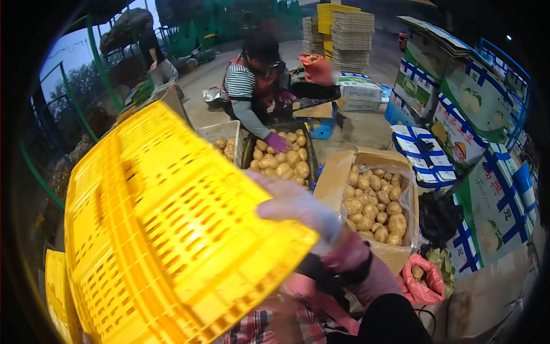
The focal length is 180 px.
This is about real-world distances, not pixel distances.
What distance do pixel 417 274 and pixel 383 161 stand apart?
2.005 feet

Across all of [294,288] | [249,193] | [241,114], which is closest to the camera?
[249,193]

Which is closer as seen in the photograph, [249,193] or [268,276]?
[268,276]

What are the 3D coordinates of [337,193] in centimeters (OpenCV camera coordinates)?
(21.2, 2.9, 66.1)

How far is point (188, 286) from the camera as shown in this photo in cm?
14.5

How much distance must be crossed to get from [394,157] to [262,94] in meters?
0.913

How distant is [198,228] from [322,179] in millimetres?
642

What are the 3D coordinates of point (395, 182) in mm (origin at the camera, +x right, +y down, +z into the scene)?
(572, -15, 766)

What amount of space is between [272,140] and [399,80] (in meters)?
1.261

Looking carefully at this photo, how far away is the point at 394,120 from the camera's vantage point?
138.2 centimetres

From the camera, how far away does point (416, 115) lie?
109.2 centimetres

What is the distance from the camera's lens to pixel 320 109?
1.134 metres

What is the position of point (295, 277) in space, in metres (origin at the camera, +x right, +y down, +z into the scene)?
(0.036, 0.255, 0.439)

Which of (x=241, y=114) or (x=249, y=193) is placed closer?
(x=249, y=193)

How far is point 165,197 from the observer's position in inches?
8.69

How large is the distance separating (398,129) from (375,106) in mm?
859

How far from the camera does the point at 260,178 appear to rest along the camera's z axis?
24.4 cm

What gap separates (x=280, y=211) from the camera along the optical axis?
0.636ft

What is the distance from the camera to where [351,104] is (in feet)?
4.976

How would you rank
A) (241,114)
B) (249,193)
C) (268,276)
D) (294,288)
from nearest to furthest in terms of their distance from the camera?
1. (268,276)
2. (249,193)
3. (294,288)
4. (241,114)

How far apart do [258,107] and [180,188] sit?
1004 mm

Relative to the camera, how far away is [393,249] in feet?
1.594
